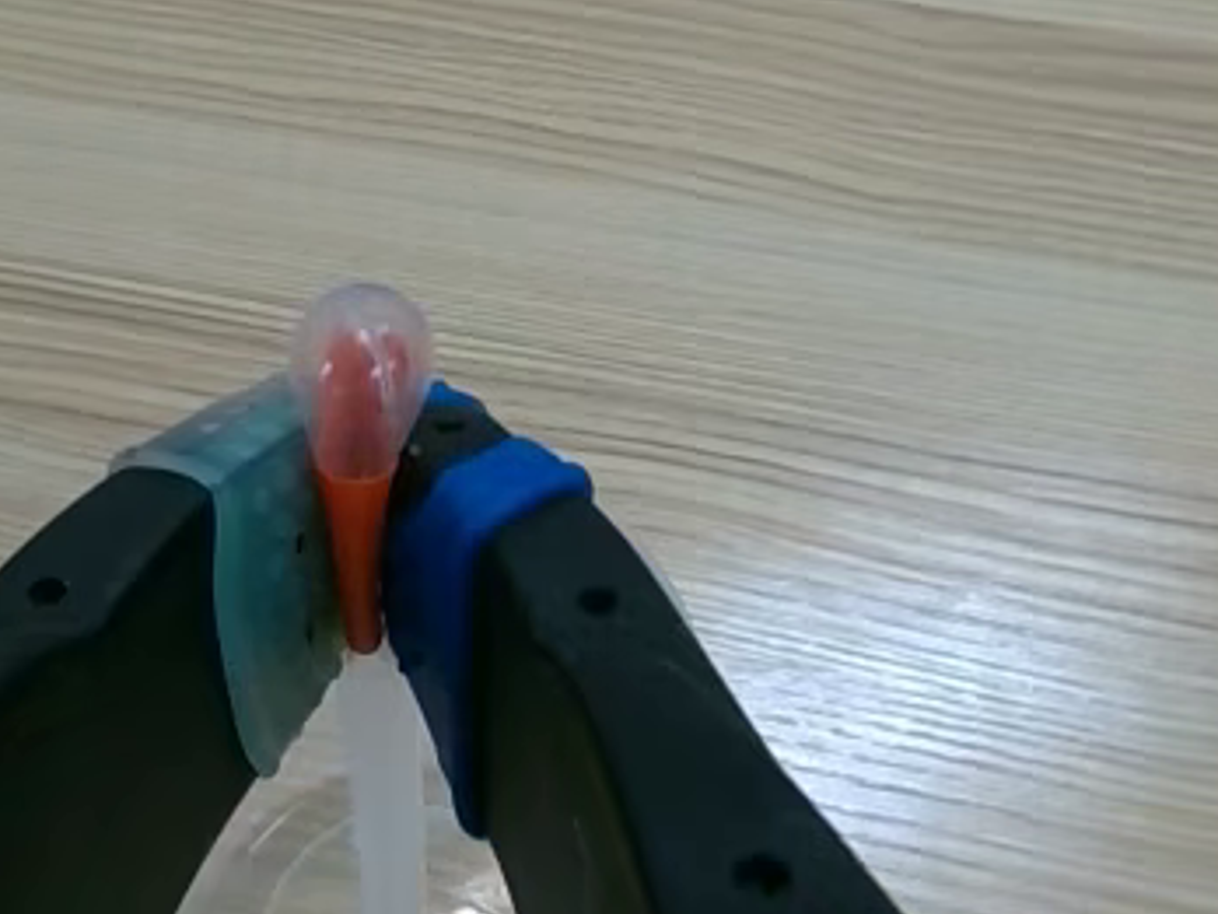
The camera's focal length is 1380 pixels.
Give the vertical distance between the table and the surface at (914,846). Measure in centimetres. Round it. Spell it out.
zero centimetres
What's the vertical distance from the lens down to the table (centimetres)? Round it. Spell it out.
twenty-three centimetres
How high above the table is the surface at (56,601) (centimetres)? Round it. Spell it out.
fifteen centimetres
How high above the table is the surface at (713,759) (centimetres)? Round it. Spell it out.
sixteen centimetres
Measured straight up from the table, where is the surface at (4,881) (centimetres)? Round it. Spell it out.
fifteen centimetres
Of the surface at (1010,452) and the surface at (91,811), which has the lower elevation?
the surface at (1010,452)
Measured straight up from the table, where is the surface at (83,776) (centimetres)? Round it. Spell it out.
fifteen centimetres
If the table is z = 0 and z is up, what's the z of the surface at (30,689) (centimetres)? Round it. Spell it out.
sixteen centimetres
